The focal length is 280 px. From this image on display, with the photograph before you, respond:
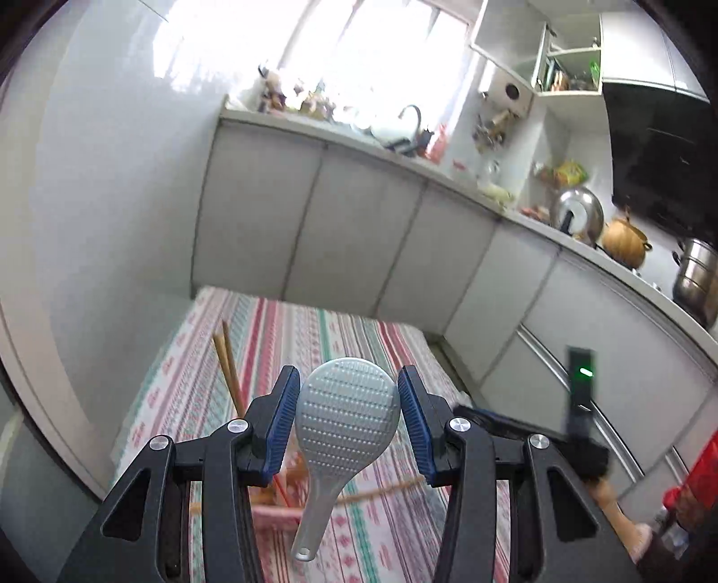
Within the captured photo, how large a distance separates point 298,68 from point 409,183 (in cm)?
109.0

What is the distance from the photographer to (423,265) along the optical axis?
1160mm

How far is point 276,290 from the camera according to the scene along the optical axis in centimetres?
111.1

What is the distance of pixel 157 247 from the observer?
62.5 cm

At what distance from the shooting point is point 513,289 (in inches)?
38.21

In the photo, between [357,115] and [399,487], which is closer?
[399,487]

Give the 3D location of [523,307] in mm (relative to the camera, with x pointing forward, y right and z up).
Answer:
(903, 655, -18)

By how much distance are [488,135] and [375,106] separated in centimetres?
72.4

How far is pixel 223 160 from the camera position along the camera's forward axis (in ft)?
2.692

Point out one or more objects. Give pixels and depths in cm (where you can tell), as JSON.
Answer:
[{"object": "pink basket", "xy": [276, 515]}, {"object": "white rice paddle", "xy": [345, 430], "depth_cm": 11.1}]

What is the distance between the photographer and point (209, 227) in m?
0.937

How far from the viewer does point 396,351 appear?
0.654 metres

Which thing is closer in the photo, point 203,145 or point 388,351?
point 388,351

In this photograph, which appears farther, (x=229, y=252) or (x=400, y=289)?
(x=400, y=289)

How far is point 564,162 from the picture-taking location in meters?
1.180

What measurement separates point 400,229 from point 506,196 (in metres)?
0.680

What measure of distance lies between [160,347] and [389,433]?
0.956m

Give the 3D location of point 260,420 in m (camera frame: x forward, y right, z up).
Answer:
(0.083, -0.030, -0.039)
